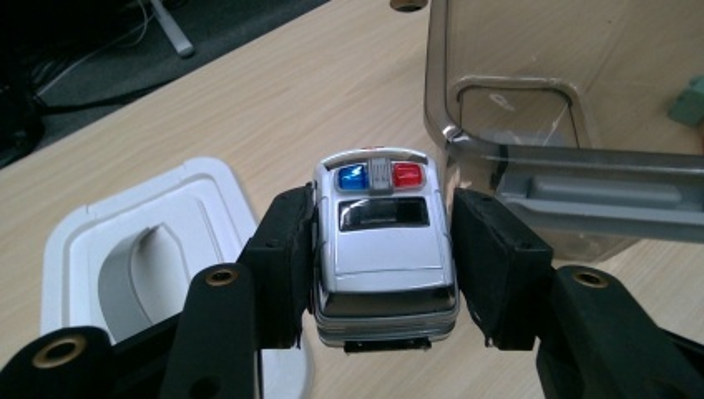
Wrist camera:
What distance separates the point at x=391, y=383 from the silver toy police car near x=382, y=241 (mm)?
175 mm
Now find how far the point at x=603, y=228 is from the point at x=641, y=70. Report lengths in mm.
307 mm
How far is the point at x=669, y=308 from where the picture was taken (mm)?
232 mm
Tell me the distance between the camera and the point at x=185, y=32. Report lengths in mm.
1716 mm
